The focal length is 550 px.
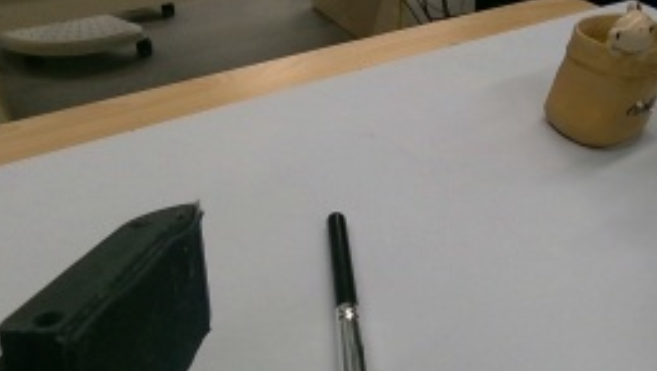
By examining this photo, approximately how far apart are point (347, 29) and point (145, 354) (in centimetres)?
210.0

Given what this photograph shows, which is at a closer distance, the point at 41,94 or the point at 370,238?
the point at 370,238

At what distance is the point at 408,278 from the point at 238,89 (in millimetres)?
283

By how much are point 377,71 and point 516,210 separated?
0.213 metres

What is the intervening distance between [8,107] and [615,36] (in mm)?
1749

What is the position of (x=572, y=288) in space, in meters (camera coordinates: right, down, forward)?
(0.136, 0.058, 0.292)

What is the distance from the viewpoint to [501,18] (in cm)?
64.6

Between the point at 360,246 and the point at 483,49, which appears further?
the point at 483,49

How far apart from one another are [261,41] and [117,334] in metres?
2.019

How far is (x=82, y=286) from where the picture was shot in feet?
0.247

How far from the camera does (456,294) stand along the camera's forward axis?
29.3 cm

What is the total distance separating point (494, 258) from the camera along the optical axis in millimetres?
312

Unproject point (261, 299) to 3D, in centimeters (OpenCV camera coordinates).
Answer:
(-3.5, 6.1, 29.6)

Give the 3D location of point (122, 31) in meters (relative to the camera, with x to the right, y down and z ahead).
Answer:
(-0.655, -0.495, 1.842)

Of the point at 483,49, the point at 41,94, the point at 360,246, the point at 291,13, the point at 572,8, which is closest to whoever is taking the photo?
the point at 360,246

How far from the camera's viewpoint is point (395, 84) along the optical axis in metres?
0.482

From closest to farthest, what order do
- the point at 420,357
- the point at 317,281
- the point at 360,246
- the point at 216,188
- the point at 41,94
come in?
the point at 420,357 < the point at 317,281 < the point at 360,246 < the point at 216,188 < the point at 41,94

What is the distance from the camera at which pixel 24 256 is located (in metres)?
0.327

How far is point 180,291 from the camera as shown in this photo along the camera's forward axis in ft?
0.305

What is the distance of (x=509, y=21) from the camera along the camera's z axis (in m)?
0.641

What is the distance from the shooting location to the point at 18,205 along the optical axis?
36.3 centimetres

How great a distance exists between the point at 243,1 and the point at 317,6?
31.7cm

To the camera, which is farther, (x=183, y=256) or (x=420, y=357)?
(x=420, y=357)
